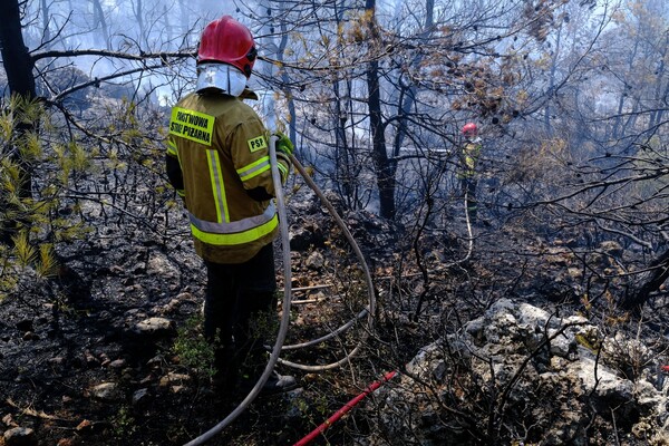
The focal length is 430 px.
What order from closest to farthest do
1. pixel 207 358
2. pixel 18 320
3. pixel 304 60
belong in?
pixel 207 358 < pixel 18 320 < pixel 304 60

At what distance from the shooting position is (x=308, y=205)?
618cm

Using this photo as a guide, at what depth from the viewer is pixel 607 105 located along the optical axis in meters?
33.9

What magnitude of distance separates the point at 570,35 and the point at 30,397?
28.9m

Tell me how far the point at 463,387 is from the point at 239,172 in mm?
1412

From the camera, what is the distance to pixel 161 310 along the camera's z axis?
130 inches

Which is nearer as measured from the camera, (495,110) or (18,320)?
(18,320)

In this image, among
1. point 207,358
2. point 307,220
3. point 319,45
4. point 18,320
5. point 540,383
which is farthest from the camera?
point 307,220

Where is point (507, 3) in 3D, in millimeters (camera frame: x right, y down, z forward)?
(2626, -3318, 6512)

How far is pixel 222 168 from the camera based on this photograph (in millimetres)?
2109

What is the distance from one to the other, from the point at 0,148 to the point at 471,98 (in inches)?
190

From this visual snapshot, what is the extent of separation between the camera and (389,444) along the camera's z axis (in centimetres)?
178

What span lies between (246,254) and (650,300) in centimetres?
526

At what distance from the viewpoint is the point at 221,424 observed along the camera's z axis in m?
2.16

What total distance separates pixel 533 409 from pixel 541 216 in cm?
687

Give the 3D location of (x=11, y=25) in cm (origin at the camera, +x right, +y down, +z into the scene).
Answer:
(-265, -163, 354)

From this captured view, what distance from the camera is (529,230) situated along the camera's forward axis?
25.0 ft

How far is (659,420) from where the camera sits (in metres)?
1.86

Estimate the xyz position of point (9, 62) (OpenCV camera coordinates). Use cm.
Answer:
(-269, -133, 356)

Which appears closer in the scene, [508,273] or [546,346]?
[546,346]

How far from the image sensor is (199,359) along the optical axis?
242 cm

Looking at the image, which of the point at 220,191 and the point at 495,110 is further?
the point at 495,110

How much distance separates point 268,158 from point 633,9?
25.0 meters
